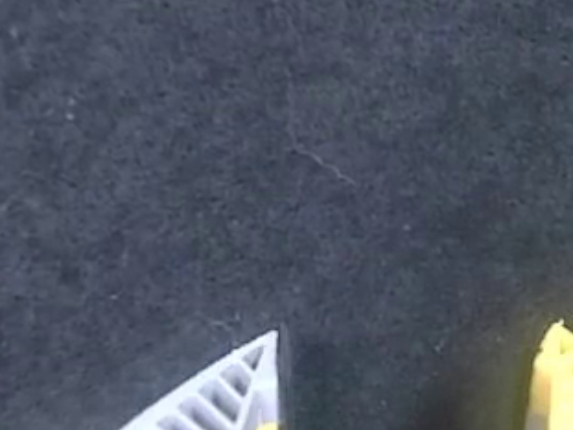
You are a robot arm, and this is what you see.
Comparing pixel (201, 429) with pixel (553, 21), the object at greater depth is pixel (553, 21).
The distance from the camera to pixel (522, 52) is 152 millimeters.
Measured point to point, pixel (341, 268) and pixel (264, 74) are 36 millimeters apart.
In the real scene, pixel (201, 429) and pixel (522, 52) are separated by 91 millimeters, point to point.
